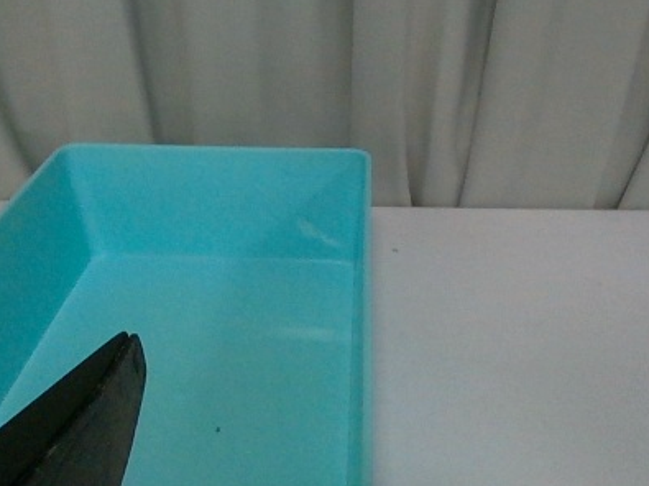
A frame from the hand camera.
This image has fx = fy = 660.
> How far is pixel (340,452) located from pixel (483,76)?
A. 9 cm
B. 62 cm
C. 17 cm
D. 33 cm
D
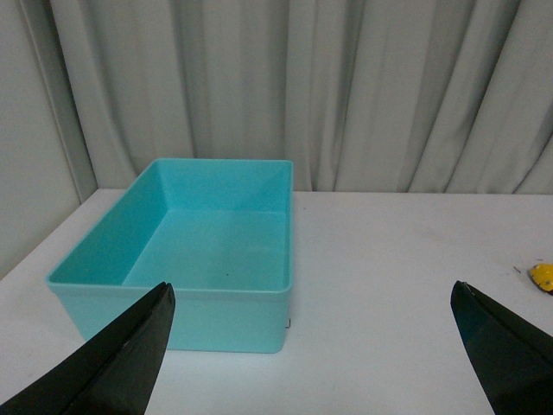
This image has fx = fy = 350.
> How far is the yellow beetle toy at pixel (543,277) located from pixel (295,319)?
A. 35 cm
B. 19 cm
A
